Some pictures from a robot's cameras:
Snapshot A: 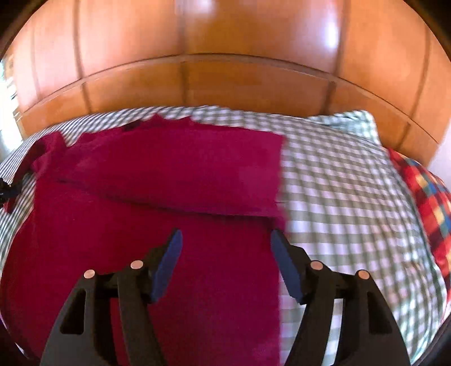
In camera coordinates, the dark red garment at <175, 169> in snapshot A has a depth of 7.8 in.
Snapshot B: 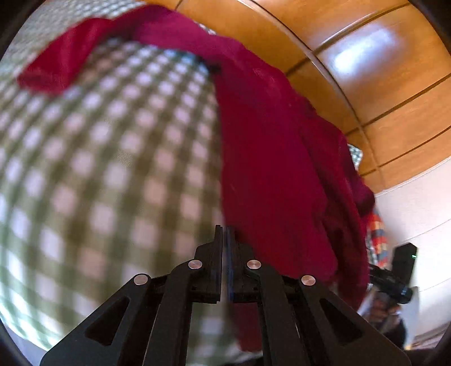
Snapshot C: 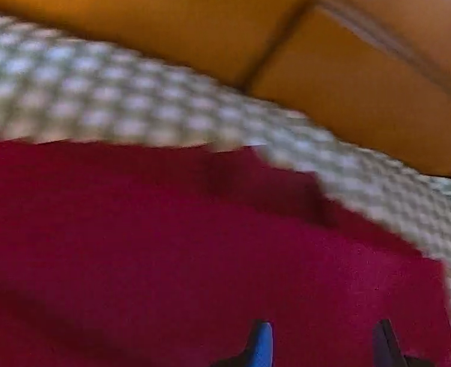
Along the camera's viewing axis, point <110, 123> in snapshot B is 3.6 in out.
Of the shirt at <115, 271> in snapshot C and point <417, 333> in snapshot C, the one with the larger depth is point <417, 333> in snapshot C.
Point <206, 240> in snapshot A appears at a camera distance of 6.7 in.
